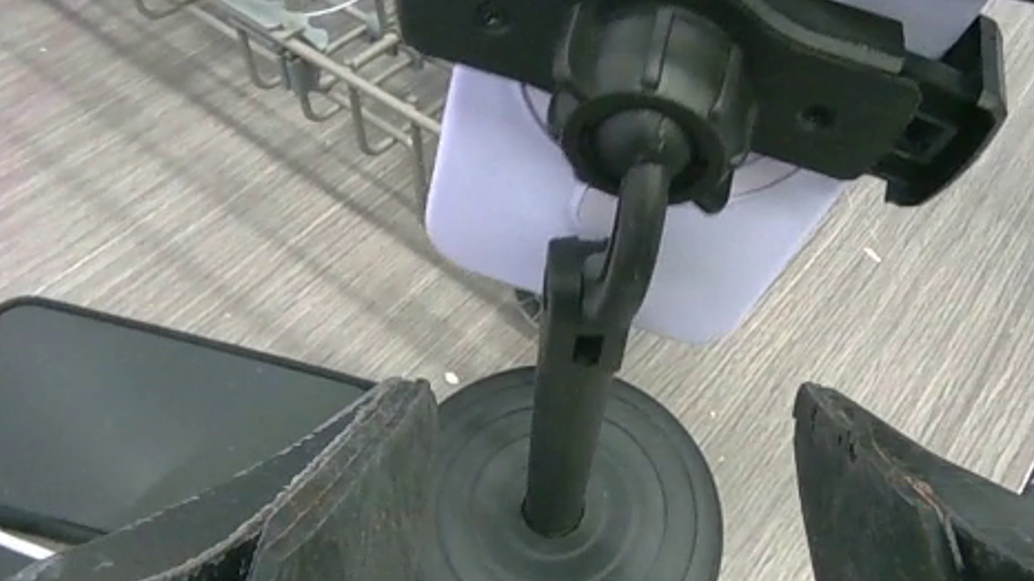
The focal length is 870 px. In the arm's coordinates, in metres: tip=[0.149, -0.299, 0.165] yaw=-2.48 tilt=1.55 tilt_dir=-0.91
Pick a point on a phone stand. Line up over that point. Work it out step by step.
Phone stand: at (566, 539)
Going straight down, the gripper lands at: (614, 406)
Offset right in the image ~ -0.002 m
Offset up in the image ~ 0.031 m, after correcting for the viewing angle (in raw pixels, the point is below the landing spot)
Image right, in the arm's axes = (cos(yaw), sin(yaw)) = (cos(-2.48), sin(-2.48)) = (-0.789, -0.614)
Image up, in the arm's axes = (-sin(yaw), cos(yaw)) = (0.614, -0.789)
Move = offset right * image right + offset up * image up = -0.002 * (-0.789, -0.614) + 0.031 * (0.614, -0.789) = (0.021, -0.023) m
New position = tip + move = (0.149, -0.299) + (0.021, -0.023) = (0.170, -0.322) m
Distance to move = sqrt(0.021**2 + (-0.023)**2) = 0.031 m
Lined up before moving (within 0.02 m)? 0.031 >= 0.02, so no
